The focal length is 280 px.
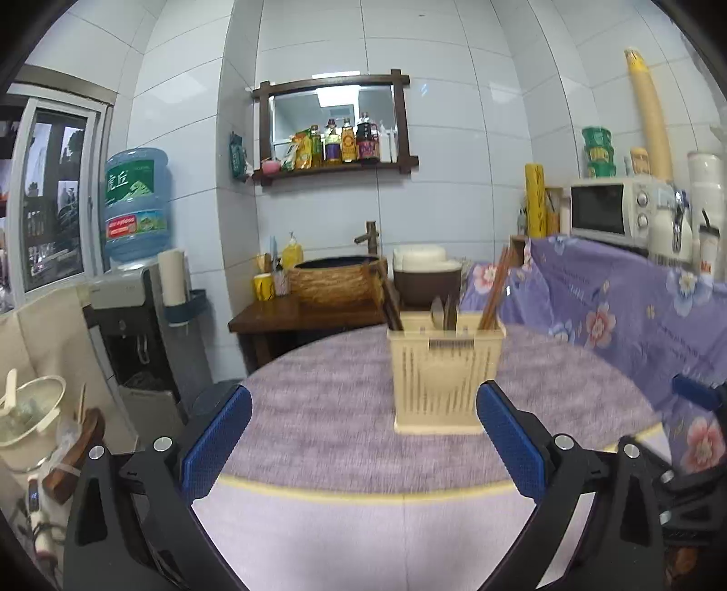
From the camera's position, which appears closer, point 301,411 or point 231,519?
point 231,519

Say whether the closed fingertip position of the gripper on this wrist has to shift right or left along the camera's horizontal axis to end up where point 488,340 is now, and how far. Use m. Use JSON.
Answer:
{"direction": "right", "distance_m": 0.142}

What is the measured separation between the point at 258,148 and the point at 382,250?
2.633 ft

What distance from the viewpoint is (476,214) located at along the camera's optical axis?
4.185 feet

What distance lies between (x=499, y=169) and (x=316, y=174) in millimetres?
933

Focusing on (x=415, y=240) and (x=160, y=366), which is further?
(x=415, y=240)

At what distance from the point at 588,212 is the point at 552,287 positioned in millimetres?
356

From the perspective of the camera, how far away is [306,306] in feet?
3.33

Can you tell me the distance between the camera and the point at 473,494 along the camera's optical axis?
0.24 meters

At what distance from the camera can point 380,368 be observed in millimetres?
543

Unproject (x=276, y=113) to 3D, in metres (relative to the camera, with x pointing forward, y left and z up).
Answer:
(1.105, 0.439, 0.959)

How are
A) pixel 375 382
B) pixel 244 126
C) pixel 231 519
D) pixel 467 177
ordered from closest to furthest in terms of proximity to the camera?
pixel 231 519, pixel 375 382, pixel 244 126, pixel 467 177

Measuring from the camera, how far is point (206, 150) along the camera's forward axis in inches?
30.67

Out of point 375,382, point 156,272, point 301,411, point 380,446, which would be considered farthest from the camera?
point 156,272

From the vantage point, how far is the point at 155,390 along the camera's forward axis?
73.0 centimetres

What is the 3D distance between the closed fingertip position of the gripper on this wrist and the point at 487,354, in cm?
22.6

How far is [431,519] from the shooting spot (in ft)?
0.72

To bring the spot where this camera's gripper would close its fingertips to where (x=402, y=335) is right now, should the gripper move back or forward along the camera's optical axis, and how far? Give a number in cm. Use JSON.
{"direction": "forward", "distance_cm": 18.6}

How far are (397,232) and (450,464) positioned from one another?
3.733 ft

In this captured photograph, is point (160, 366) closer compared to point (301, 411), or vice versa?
point (301, 411)

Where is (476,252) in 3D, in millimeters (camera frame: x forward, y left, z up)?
(1329, -576, 272)

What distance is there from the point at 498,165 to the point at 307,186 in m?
0.98

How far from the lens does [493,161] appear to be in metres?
1.19

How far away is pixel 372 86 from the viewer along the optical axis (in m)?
1.07

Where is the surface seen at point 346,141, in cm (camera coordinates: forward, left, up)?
(108.4, 8.1, 72.5)

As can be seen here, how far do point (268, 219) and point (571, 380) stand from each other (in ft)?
4.34

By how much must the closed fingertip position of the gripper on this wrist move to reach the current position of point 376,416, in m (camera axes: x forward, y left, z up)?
(0.272, -0.019, -0.135)
